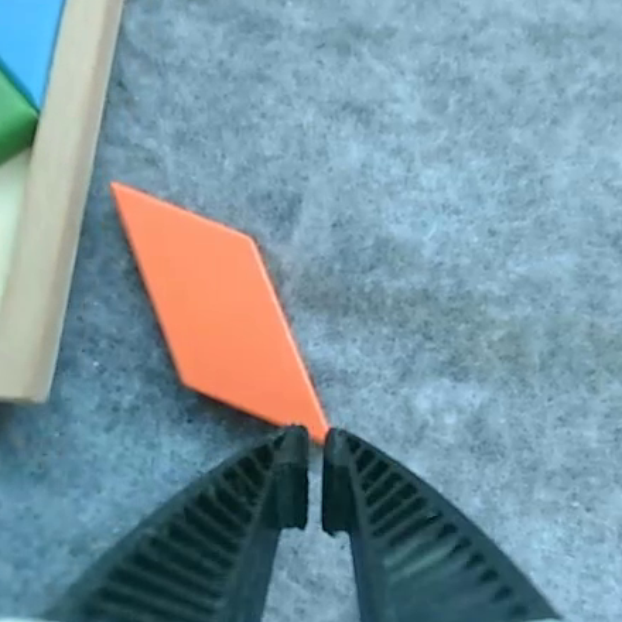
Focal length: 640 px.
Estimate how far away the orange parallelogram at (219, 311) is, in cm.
13.3
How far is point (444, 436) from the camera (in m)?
0.14
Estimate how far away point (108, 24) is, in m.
0.15
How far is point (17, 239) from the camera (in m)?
0.14
